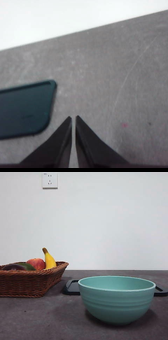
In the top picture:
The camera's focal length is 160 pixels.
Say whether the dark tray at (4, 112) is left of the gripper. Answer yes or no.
Yes

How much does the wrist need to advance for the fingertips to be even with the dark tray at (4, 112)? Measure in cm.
20.3

